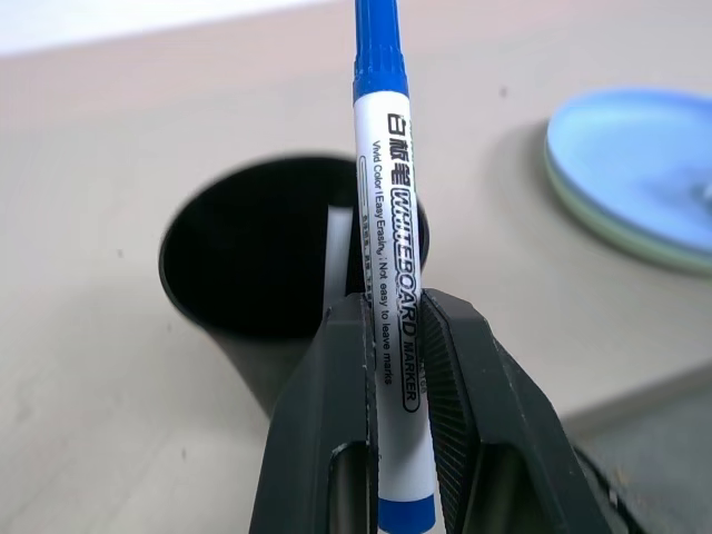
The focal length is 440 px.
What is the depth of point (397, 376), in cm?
9.7
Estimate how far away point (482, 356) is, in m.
0.07
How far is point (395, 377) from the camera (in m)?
0.10
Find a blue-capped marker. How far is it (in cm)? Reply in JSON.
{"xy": [385, 223], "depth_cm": 9.9}
